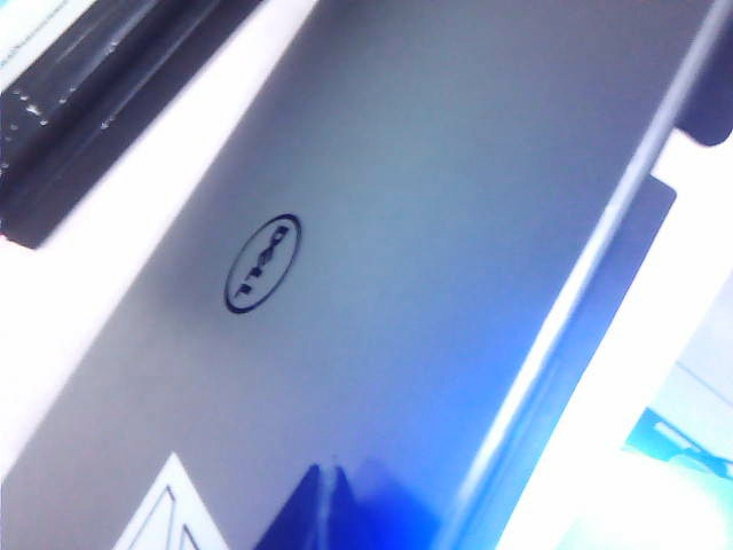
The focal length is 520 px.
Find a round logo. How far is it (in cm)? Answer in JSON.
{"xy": [263, 262], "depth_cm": 17.6}
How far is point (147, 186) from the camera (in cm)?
27.5
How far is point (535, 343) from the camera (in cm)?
9.0
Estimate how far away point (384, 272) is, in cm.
12.7
